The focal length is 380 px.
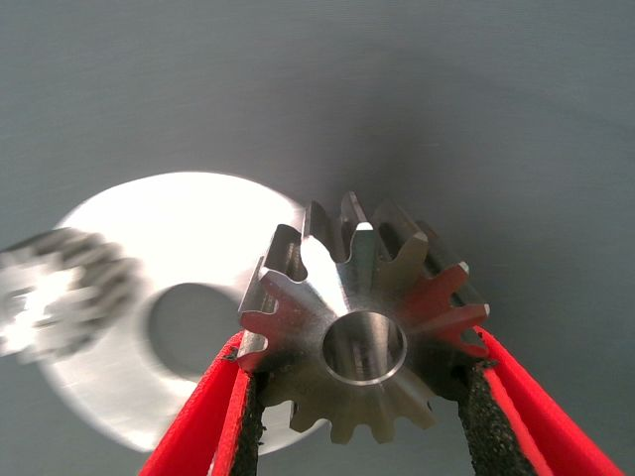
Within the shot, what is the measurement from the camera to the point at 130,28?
13.5 centimetres

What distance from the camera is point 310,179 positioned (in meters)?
0.152

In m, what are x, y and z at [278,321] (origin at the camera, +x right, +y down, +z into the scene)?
(-0.008, 0.017, 0.070)

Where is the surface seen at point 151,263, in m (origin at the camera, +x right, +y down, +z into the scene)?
(-0.068, 0.012, 0.150)

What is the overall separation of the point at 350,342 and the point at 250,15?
0.397 feet

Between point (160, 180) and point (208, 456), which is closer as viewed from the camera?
point (208, 456)

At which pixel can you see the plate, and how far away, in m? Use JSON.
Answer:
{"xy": [198, 223], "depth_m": 0.147}

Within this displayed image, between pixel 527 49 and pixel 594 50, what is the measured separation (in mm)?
27

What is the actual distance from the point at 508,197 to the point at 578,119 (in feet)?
0.133

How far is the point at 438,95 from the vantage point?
146mm

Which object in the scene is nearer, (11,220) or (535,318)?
(11,220)

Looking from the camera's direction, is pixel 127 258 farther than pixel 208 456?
Yes

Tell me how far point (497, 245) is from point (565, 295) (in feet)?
0.139

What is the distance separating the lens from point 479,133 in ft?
0.495

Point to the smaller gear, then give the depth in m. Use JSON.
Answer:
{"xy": [357, 336], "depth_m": 0.076}

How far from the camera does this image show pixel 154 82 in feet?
0.458

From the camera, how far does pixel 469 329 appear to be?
3.06 inches

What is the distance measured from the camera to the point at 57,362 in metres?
0.161

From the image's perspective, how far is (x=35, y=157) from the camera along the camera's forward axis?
0.475ft
